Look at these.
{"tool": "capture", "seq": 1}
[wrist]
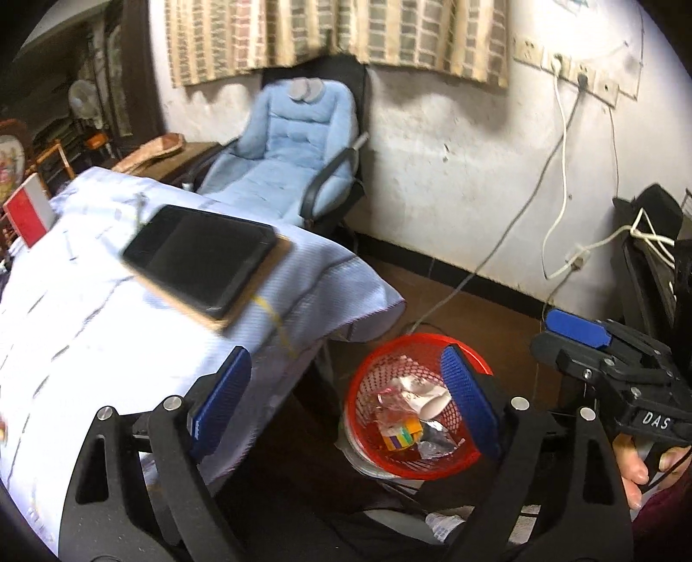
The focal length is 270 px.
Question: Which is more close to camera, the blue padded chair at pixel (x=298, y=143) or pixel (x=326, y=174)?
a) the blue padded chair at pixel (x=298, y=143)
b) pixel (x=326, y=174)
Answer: b) pixel (x=326, y=174)

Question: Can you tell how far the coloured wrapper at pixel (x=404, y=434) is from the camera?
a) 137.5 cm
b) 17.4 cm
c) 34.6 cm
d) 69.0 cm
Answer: c) 34.6 cm

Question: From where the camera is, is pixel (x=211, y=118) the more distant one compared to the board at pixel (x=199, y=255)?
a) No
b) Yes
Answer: b) Yes

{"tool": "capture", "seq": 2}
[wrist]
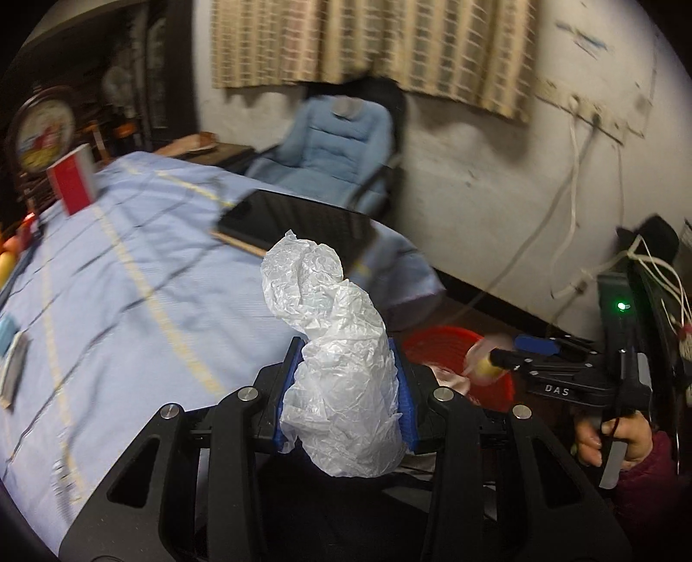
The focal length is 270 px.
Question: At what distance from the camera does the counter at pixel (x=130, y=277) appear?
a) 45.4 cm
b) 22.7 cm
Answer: b) 22.7 cm

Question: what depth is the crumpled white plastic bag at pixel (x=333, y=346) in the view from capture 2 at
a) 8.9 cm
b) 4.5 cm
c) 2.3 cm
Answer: a) 8.9 cm

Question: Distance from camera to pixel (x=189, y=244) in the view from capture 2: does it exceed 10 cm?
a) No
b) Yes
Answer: b) Yes

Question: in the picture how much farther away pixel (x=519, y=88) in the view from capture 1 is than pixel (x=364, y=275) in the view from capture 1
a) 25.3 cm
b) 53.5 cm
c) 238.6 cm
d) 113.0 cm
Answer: a) 25.3 cm

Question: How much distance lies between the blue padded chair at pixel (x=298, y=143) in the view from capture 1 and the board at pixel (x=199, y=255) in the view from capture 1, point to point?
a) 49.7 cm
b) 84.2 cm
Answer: b) 84.2 cm

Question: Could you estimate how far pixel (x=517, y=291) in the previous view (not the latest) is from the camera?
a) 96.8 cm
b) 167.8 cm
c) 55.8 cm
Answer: a) 96.8 cm

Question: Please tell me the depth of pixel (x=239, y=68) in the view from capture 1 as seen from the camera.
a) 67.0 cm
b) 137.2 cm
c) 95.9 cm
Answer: a) 67.0 cm

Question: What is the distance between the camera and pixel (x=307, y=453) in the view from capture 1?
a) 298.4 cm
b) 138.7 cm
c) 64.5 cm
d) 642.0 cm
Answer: c) 64.5 cm

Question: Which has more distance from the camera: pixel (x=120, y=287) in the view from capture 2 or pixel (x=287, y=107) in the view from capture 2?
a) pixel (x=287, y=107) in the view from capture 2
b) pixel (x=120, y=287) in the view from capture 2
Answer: a) pixel (x=287, y=107) in the view from capture 2

